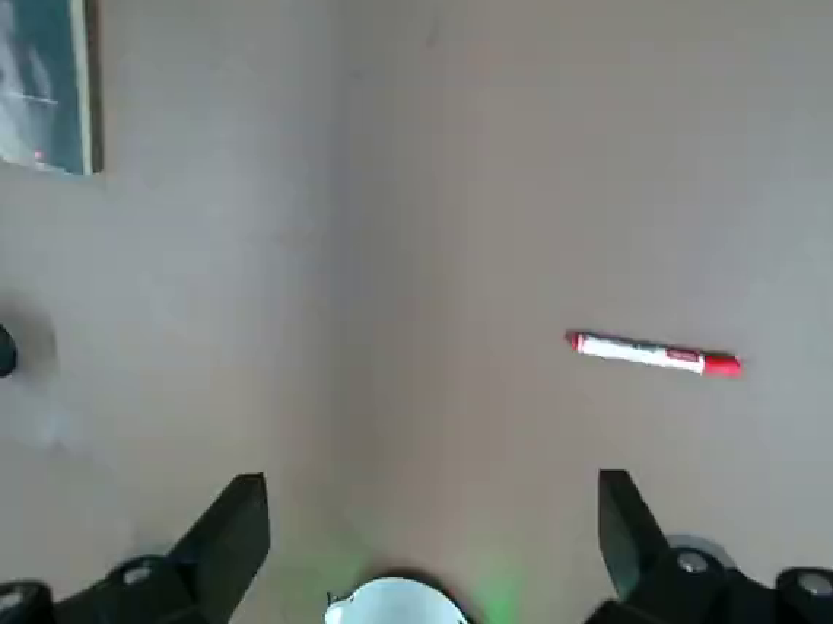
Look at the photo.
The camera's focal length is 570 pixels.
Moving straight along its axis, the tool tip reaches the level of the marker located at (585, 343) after 34.6 centimetres.
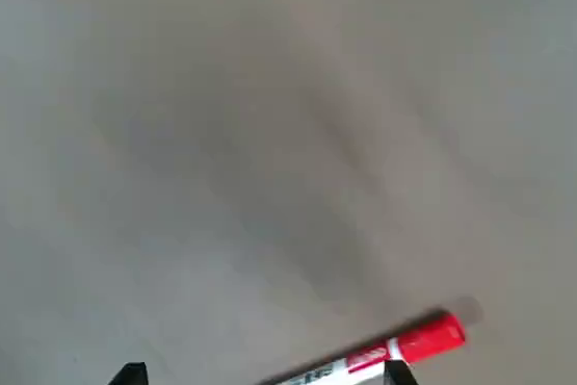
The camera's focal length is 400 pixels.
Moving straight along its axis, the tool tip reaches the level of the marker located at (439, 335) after 4.1 centimetres.
